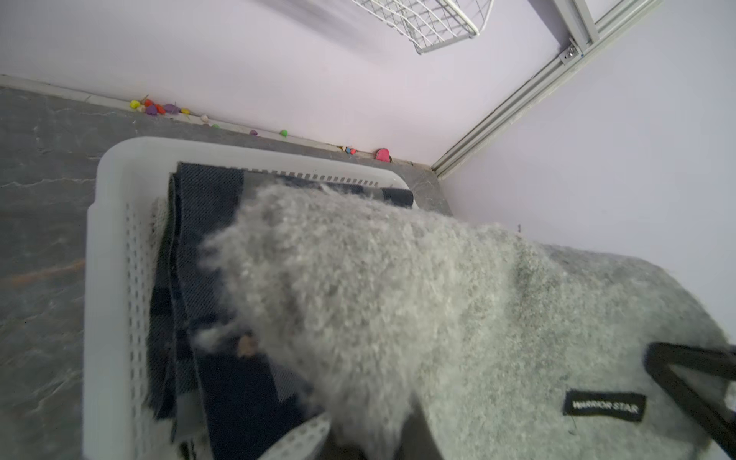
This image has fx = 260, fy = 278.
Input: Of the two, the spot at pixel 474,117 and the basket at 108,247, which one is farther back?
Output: Probably the spot at pixel 474,117.
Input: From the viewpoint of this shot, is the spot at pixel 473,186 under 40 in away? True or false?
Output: True.
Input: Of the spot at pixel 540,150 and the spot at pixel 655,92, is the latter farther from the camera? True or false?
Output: False.
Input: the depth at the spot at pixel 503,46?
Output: It's 18.2 in away.
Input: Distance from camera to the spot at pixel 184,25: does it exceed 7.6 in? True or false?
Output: True.
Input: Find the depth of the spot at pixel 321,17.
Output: About 13.0 in from the camera.
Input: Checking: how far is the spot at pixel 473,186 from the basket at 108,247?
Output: My estimate is 26.9 in.
